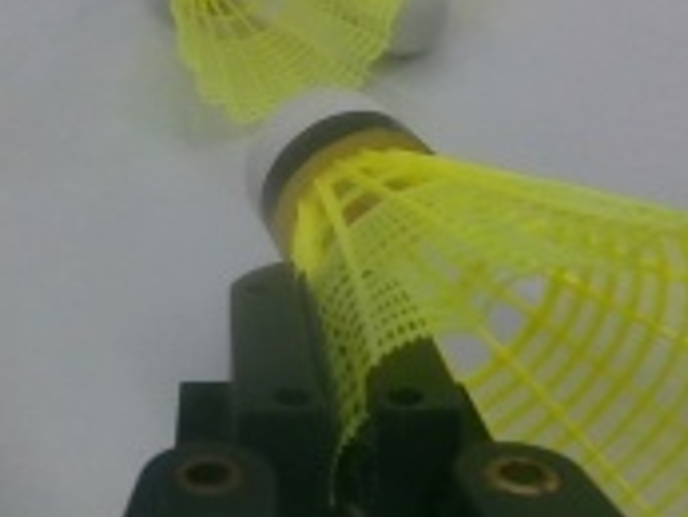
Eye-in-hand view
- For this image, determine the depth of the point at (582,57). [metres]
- about 0.263 m
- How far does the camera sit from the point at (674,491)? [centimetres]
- about 13.9 cm
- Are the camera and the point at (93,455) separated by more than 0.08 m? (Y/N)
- Y
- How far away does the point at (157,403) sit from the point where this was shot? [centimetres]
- about 17.0 cm
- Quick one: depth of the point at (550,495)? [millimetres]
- about 69 mm
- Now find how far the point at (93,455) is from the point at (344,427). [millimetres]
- about 95 mm
